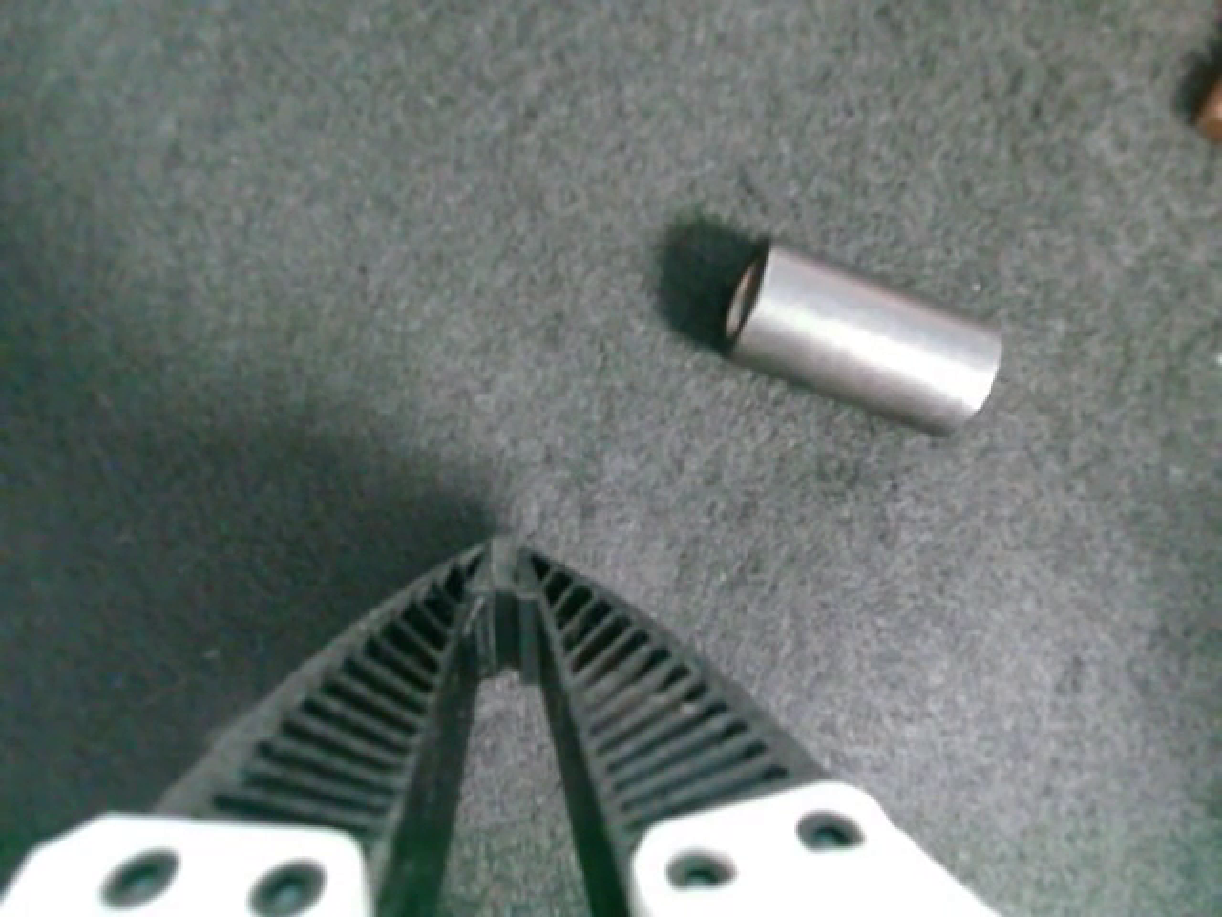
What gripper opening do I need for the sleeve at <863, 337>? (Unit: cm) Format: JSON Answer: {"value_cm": 1.6}
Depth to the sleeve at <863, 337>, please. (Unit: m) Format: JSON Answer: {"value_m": 0.117}
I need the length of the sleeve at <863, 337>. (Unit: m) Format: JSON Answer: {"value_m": 0.037}
